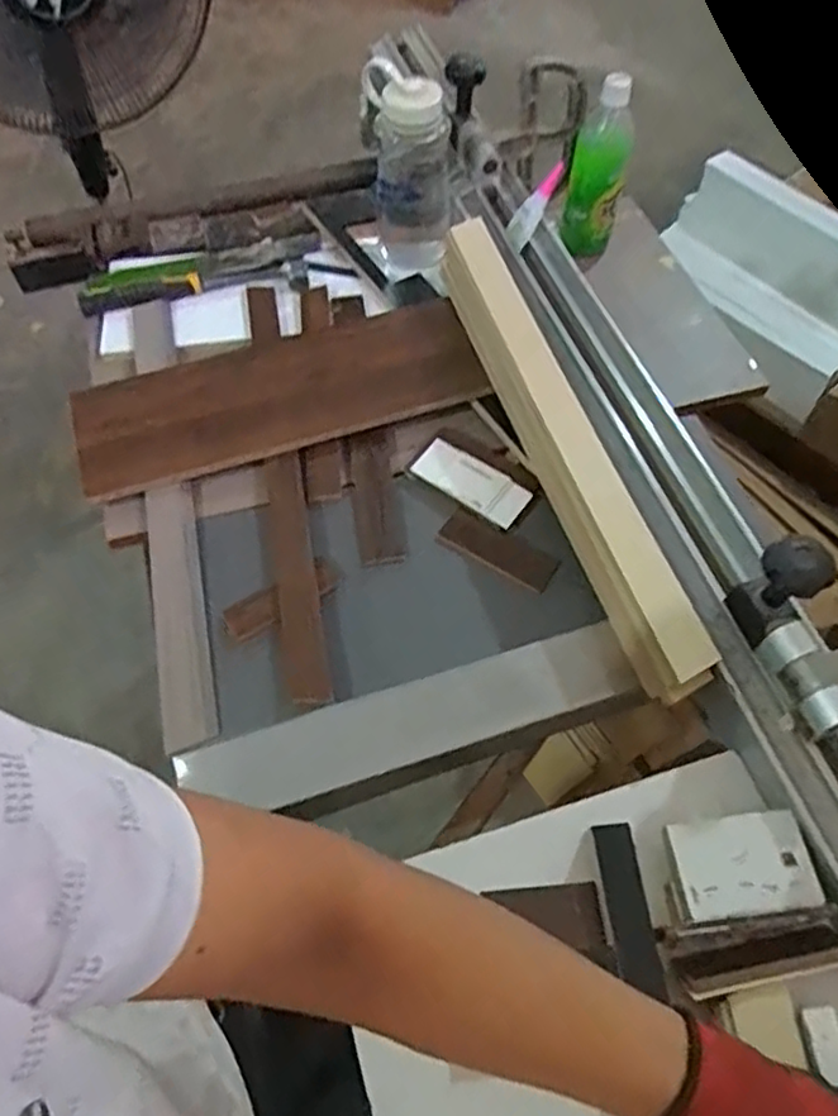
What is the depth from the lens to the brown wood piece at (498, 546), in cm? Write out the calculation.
Opposite edges: (446, 521), (553, 579)
Physical size across the view ≈ 12.0 cm
Size in pixels = √((553 - 446)² + (579 - 521)²) = 122 px
Focal length ≈ 750 px
Depth = focal length · physical size / size in pixels = 750 · 12.0 / 122 = 73.8 cm
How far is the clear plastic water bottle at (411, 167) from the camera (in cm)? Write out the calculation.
Opposite edges: (397, 67), (397, 278)
Physical size across the view ≈ 24.4 cm
Size in pixels = 278 - 67 = 211 px
Depth = focal length · physical size / size in pixels = 750 · 24.4 / 211 = 86.7 cm
